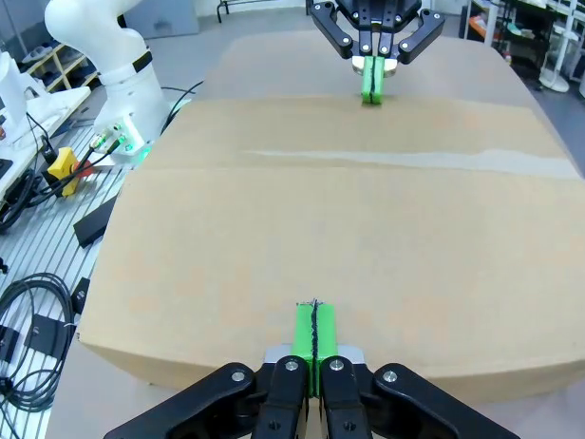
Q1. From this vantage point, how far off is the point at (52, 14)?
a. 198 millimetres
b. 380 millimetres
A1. b

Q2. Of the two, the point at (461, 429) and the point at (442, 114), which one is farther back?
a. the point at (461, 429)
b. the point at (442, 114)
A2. b

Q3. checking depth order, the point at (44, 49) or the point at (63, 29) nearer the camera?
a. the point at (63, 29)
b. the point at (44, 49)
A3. a

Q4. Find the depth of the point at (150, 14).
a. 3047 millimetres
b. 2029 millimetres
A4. a

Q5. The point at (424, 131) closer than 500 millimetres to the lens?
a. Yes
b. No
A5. a

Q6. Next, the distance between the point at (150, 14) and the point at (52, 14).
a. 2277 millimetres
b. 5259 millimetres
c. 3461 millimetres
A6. c

